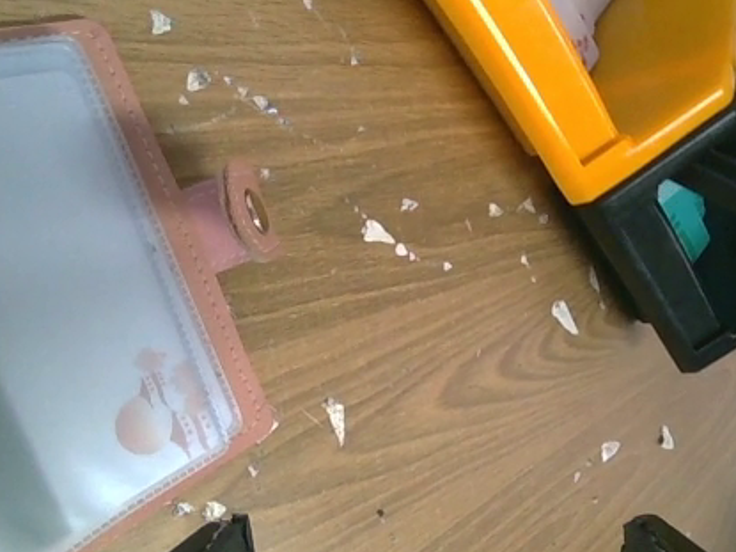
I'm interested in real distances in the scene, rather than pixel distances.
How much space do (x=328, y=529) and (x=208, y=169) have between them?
0.337 ft

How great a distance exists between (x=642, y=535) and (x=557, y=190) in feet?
0.769

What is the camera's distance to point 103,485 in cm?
14.3

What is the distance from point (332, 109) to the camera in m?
0.213

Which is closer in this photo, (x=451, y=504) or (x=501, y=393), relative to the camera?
(x=451, y=504)

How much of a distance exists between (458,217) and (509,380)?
66 millimetres

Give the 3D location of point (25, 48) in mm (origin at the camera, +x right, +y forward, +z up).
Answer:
(-67, 144, 44)

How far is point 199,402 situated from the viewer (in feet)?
0.525

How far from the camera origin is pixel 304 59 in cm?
20.8

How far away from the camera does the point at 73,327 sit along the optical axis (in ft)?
0.470

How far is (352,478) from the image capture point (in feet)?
0.661

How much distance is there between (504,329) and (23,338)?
0.566 feet

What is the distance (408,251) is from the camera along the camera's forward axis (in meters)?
0.230

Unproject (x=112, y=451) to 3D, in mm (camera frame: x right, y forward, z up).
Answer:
(-52, 145, -36)

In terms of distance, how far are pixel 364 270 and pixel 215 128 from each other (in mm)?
61

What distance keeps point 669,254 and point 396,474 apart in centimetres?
15.3

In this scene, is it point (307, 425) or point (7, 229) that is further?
point (307, 425)

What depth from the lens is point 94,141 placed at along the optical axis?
15.1 centimetres

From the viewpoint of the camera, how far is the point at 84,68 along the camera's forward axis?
0.152m

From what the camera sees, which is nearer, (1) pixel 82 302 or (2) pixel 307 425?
(1) pixel 82 302

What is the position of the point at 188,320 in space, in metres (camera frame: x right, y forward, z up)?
(-0.040, 0.161, -0.010)

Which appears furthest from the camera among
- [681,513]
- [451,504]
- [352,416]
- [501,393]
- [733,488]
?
[733,488]

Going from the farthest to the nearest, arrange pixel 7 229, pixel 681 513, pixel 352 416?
pixel 681 513 → pixel 352 416 → pixel 7 229
